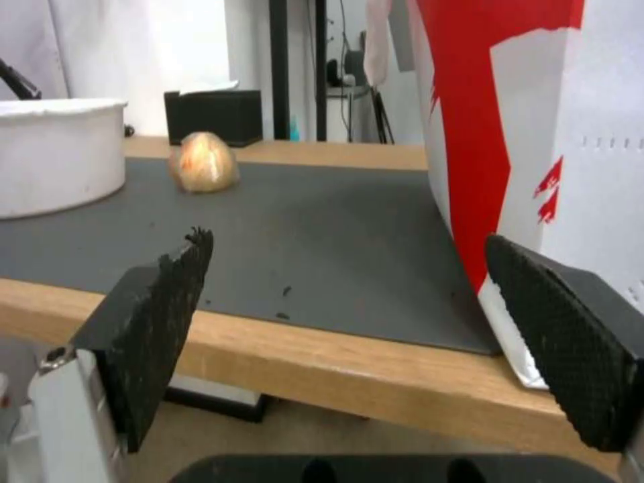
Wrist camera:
> What is the distance between the bowl at (60, 154) and the knotted bag at (203, 162), measured point to point? (Unit: metres)
Estimated: 0.160 metres.
> For the log: distance between the takeout bag at (537, 134) and the mat at (322, 228)? (Unit: metres)
Just about 0.239 metres.
> Tell me how wide the knotted bag at (203, 162) is. (Unit: metres)
Somewhere near 0.091 metres.
